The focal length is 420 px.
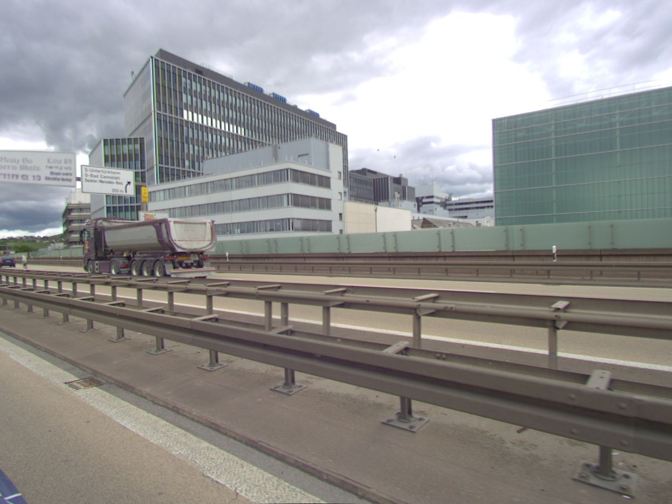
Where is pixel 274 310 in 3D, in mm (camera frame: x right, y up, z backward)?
(-1333, -1205, -8862)

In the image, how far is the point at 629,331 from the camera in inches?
151

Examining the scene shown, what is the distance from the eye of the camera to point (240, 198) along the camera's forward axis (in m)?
67.9

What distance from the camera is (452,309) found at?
453 cm

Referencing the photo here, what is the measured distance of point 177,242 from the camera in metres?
18.5

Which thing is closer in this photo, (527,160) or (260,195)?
(527,160)

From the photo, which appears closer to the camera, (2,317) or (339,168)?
(2,317)

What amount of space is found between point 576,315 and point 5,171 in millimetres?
39116

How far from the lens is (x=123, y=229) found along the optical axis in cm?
2177

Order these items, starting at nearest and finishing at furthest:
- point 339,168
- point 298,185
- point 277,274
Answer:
point 277,274 < point 298,185 < point 339,168

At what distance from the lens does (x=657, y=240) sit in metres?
14.9

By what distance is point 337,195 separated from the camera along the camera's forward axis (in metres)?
74.9

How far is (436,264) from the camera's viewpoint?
18.5 meters

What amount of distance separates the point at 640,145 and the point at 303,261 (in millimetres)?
34151

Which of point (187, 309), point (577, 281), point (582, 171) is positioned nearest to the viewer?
point (187, 309)

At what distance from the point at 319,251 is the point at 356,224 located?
2184 inches

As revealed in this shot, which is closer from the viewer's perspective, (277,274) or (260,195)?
(277,274)

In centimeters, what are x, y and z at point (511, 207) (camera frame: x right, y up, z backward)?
(1831, 451, -4506)

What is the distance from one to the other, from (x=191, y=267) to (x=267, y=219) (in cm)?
4748

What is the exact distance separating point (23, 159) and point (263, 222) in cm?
3643

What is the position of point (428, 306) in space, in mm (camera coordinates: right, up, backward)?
(967, -555, -4481)

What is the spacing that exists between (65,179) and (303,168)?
36832 millimetres

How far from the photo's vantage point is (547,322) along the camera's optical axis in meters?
4.18
